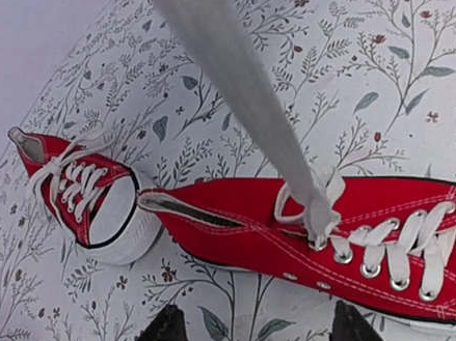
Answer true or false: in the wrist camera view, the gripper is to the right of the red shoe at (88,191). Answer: true
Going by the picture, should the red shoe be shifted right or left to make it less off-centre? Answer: right
